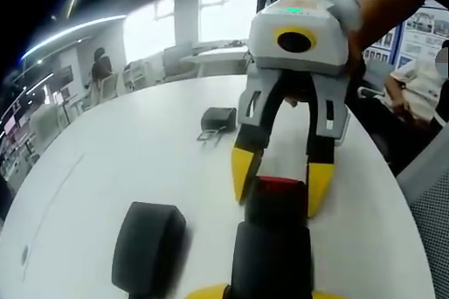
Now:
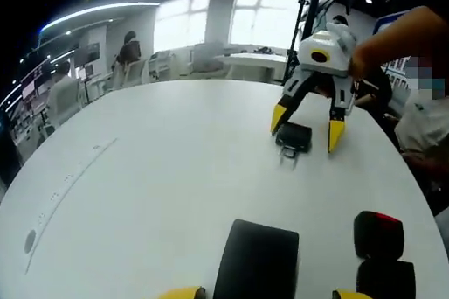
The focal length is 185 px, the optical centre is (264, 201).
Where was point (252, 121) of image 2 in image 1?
[193, 112]
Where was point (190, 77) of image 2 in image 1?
[164, 81]
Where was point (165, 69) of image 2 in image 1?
[140, 78]
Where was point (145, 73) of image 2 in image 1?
[120, 86]
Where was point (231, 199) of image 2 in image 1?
[156, 183]
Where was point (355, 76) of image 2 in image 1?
moved
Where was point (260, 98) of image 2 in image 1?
[209, 89]
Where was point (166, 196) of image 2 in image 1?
[112, 190]
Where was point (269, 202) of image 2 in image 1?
[186, 179]
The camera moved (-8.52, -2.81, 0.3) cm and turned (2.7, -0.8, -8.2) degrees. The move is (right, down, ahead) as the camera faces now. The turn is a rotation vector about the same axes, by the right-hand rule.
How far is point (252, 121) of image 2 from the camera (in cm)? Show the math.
In image 1: (193, 112)
Lens distortion: too large to triangulate
Depth ≈ 31.6 cm
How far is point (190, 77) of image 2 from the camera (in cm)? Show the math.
In image 1: (164, 81)
Lens distortion: too large to triangulate
Depth ≈ 189.6 cm
